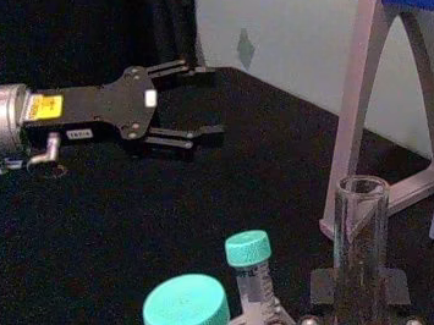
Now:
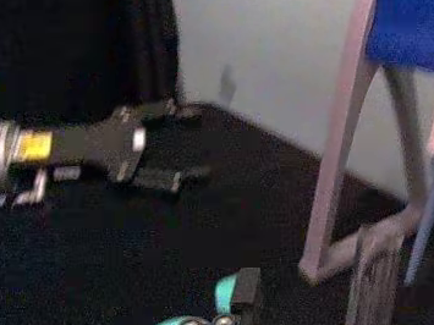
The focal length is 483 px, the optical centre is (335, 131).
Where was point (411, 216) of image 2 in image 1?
[433, 173]
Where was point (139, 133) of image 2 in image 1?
[152, 93]
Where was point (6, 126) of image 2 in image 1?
[16, 88]
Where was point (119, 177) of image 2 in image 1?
[131, 135]
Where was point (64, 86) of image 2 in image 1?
[82, 54]
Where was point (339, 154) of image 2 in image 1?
[357, 107]
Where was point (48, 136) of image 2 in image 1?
[59, 97]
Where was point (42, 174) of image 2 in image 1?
[54, 135]
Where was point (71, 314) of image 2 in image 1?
[93, 274]
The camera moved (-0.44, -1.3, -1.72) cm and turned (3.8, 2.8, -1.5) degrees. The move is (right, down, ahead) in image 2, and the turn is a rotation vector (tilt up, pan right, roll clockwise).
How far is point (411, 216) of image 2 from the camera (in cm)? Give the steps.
Same point in image 1: (433, 173)
Lens distortion: small
With the camera's turn undone = (433, 173) rotated by (-3.8, -2.8, 1.5) degrees = (408, 207)
Disparity in y = 207 - 216 = -9 px, too small to triangulate
Depth by eye ≈ 51.6 cm
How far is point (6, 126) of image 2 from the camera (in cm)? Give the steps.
Same point in image 1: (16, 88)
Lens distortion: too large to triangulate
Depth by eye ≈ 37.8 cm
